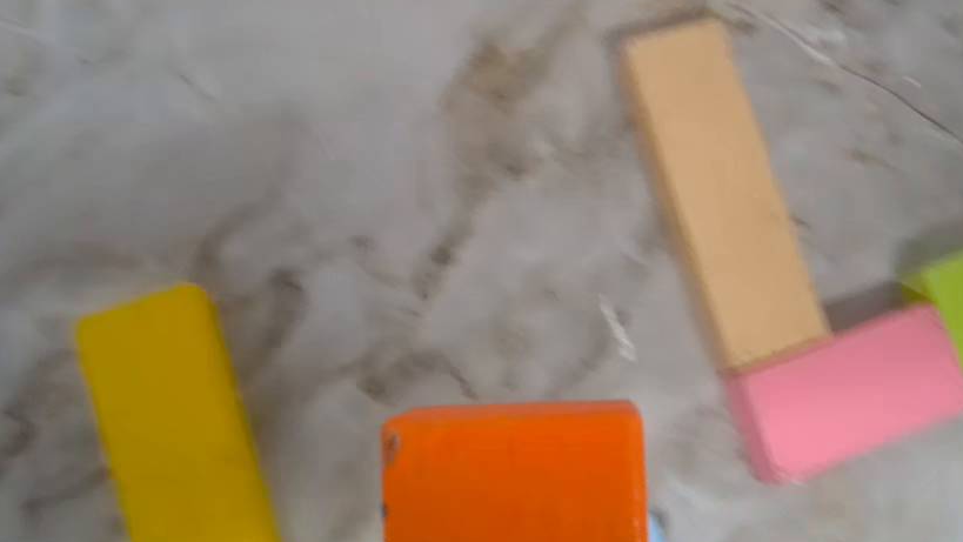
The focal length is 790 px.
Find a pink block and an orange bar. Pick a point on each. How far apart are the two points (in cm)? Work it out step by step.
Pink block: pixel (877, 383), depth: about 21.1 cm
Orange bar: pixel (516, 486), depth: about 8.3 cm
Difference in the image plane: about 9.4 cm
Depth difference = 21.1 - 8.3 = 12.8 cm
Total distance = sqrt(difference in the image plane^2 + depth difference^2) = sqrt(9.4^2 + 12.8^2) = 15.9 cm
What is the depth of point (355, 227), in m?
0.217
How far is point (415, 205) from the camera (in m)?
0.220
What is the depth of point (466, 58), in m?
0.228
